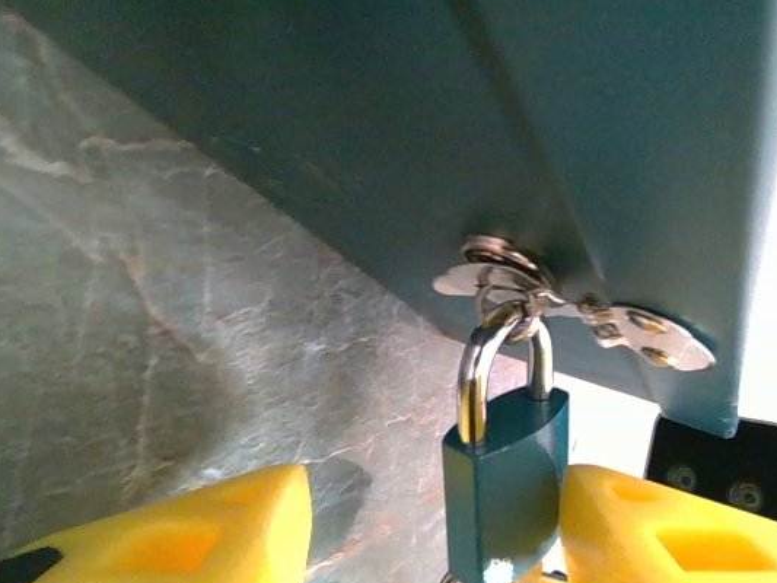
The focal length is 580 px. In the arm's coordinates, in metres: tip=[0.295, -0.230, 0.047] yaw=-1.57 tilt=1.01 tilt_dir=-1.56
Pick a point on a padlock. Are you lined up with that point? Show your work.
Padlock: pixel (503, 454)
Going straight down, the gripper lands at: (434, 491)
Error right in the picture ≈ -0.001 m
Error up in the picture ≈ 0.014 m
Picture right, in the arm's axes = (cos(yaw), sin(yaw)) = (cos(-1.57), sin(-1.57)) = (0.001, -1.000)
Picture up, in the arm's axes = (-sin(yaw), cos(yaw)) = (1.000, 0.001)
Move = error right × picture right + error up × picture up = -0.001 × (0.001, -1.000) + 0.014 × (1.000, 0.001) = (0.014, 0.001) m
New position = tip + move = (0.295, -0.230) + (0.014, 0.001) = (0.309, -0.229) m
Distance to move = √(0.014² + 0.001²) = 0.014 m
Lined up (within 0.02 m)? 0.014 < 0.02, so yes
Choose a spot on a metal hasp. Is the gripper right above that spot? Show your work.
Metal hasp: pixel (500, 274)
Going straight down, the gripper lands at: (434, 491)
Error right in the picture ≈ 0.008 m
Error up in the picture ≈ 0.038 m
Picture right, in the arm's axes = (cos(yaw), sin(yaw)) = (cos(-1.57), sin(-1.57)) = (0.001, -1.000)
Picture up, in the arm's axes = (-sin(yaw), cos(yaw)) = (1.000, 0.001)
Move = error right × picture right + error up × picture up = 0.008 × (0.001, -1.000) + 0.038 × (1.000, 0.001) = (0.038, -0.008) m
New position = tip + move = (0.295, -0.230) + (0.038, -0.008) = (0.333, -0.238) m
Distance to move = √(0.038² + (-0.008)²) = 0.039 m
Lined up (within 0.02 m)? 0.039 ≥ 0.02, so no
